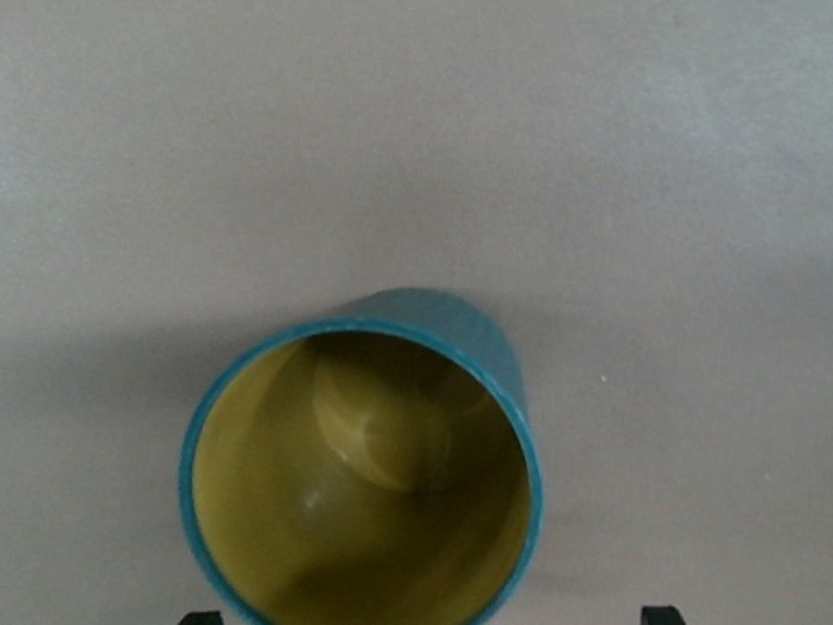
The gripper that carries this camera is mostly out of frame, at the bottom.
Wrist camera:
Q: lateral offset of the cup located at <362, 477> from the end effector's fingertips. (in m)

left 0.03m

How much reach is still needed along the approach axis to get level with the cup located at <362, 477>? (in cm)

about 8cm

